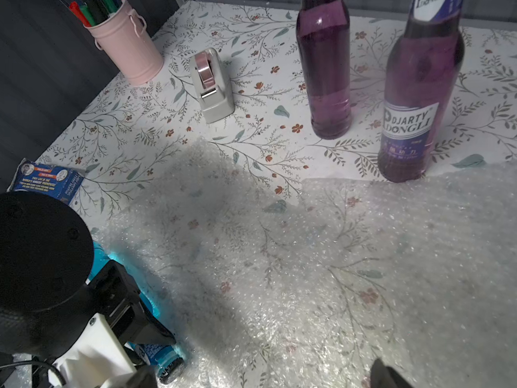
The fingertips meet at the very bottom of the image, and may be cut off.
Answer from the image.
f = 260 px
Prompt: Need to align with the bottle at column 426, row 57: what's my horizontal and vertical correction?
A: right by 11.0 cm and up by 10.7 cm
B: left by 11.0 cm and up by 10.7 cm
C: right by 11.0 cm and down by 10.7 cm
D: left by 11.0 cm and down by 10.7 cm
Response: A

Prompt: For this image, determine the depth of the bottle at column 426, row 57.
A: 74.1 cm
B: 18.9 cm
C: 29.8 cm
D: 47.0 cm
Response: B

